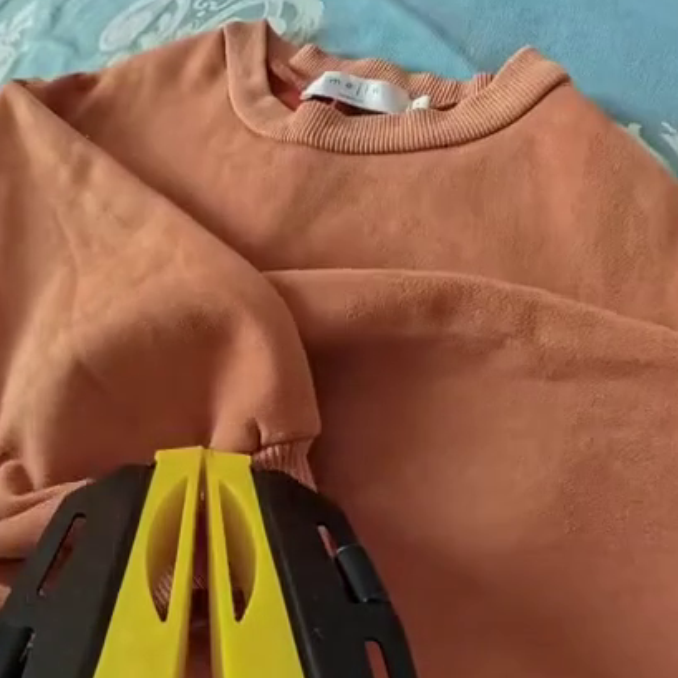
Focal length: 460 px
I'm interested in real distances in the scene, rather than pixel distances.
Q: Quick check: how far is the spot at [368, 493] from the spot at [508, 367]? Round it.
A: 8 centimetres
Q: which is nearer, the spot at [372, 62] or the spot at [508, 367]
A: The spot at [508, 367]
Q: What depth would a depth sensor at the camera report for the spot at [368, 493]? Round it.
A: 18 centimetres
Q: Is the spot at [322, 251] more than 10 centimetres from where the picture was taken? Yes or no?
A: Yes
